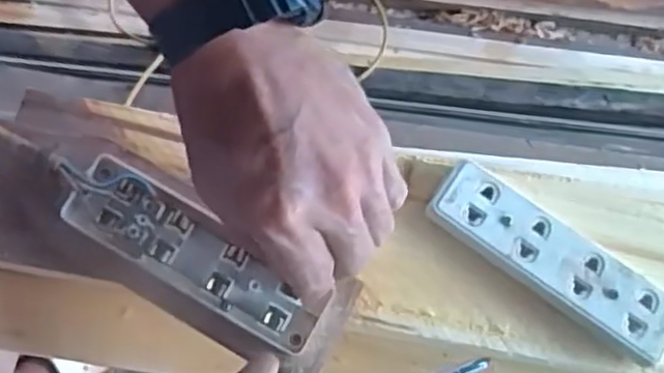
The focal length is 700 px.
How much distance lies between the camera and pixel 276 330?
0.359m

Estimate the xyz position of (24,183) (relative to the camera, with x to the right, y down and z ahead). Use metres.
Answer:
(-0.167, -0.001, 0.371)

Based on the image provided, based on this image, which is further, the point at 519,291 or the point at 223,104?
the point at 519,291

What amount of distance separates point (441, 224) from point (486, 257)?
3.0cm

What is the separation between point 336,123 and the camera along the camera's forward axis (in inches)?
11.61

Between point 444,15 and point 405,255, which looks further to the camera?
point 444,15

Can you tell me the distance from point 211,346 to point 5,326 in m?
0.121

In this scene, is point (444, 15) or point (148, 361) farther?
point (444, 15)

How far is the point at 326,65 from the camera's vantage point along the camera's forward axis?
0.305m

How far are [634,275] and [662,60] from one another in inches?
50.63

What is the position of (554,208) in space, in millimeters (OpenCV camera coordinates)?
(126, 12, 414)

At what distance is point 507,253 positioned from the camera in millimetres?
397

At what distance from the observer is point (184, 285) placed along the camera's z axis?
0.361 metres

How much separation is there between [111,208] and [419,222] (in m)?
0.171

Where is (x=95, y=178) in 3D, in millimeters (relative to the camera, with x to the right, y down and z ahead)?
(-127, -4, 370)

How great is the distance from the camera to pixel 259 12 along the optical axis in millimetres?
276

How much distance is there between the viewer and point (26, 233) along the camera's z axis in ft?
1.220

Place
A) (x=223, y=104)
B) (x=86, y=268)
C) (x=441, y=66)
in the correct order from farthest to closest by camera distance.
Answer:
(x=441, y=66)
(x=86, y=268)
(x=223, y=104)

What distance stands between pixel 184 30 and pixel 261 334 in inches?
6.25

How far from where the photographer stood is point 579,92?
141.8 centimetres

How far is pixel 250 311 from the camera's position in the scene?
363mm

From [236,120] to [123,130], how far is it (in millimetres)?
141

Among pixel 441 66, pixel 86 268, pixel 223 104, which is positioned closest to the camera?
pixel 223 104
